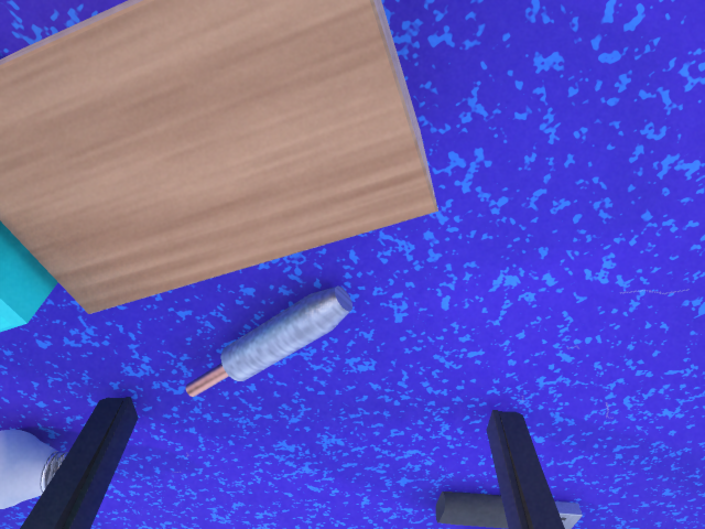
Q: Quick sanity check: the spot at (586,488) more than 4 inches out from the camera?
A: yes
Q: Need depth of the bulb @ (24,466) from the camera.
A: approx. 5.6 inches
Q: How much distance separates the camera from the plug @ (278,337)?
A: approx. 4.6 inches
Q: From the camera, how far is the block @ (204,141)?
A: approx. 2.5 inches
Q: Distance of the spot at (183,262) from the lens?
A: approx. 3.0 inches
